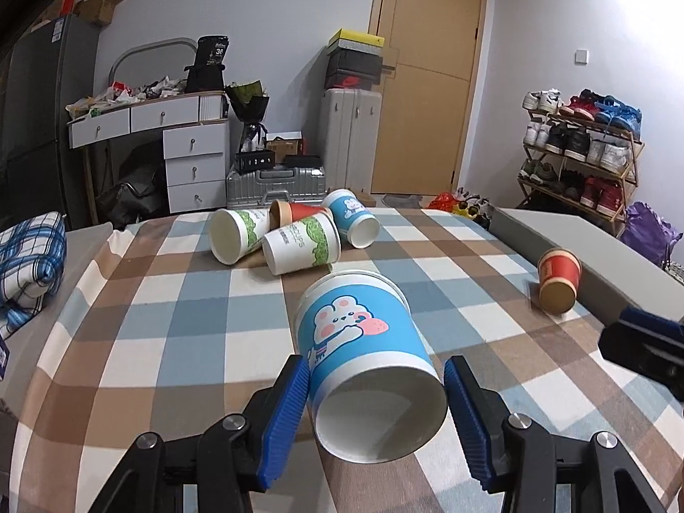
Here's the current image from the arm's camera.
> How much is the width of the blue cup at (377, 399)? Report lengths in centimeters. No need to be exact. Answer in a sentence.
A gripper closing on the blue cup at (377, 399) needs an opening of about 4cm.
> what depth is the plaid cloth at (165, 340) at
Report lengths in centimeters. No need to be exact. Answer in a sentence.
From the lens, the plaid cloth at (165, 340) is about 24cm away.
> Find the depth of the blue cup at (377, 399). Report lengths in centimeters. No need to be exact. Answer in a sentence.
From where the picture was taken, the blue cup at (377, 399) is about 11cm away.
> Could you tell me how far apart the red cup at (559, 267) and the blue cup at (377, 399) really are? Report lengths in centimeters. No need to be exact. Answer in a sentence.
The vector from the red cup at (559, 267) to the blue cup at (377, 399) has a length of 37cm.
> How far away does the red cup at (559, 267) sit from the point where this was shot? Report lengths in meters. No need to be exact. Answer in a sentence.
Relative to the camera, the red cup at (559, 267) sits at a depth of 0.37m.
